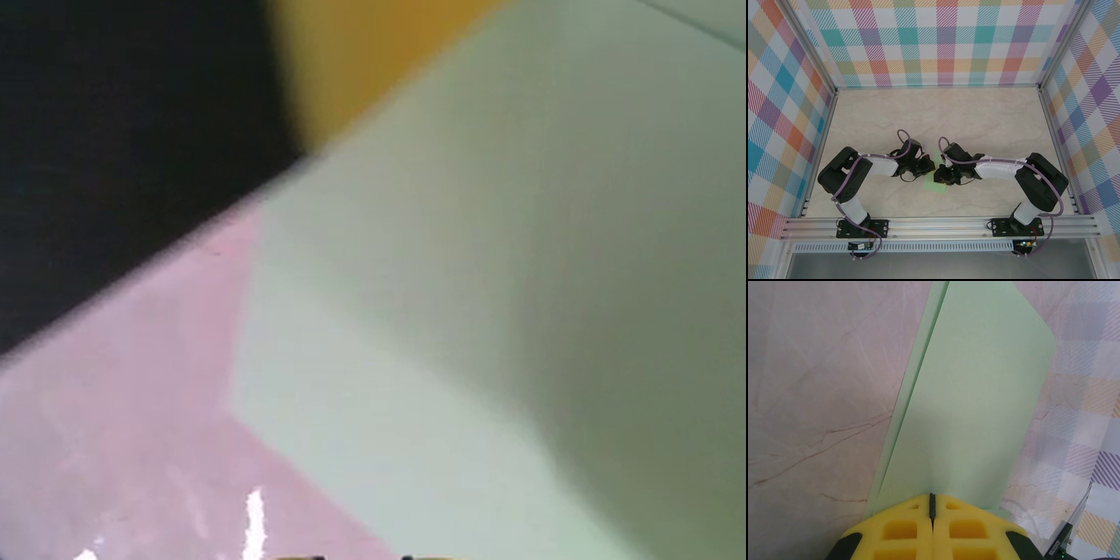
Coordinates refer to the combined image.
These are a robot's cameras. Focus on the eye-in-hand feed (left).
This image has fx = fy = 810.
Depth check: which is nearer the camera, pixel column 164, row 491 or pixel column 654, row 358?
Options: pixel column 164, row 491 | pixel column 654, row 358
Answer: pixel column 654, row 358
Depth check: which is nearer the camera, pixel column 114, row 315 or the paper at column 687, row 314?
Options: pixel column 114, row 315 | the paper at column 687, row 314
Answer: the paper at column 687, row 314
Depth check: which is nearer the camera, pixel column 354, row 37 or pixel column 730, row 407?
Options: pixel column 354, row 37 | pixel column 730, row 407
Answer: pixel column 354, row 37
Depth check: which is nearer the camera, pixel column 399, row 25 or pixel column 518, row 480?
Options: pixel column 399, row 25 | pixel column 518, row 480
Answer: pixel column 399, row 25
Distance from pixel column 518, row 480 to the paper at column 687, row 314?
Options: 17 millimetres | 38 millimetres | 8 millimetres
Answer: 38 millimetres
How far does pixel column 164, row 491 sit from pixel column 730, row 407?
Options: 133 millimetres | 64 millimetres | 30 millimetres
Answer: 133 millimetres
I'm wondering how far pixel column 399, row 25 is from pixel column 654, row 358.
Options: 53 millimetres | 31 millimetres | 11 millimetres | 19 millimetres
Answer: 53 millimetres
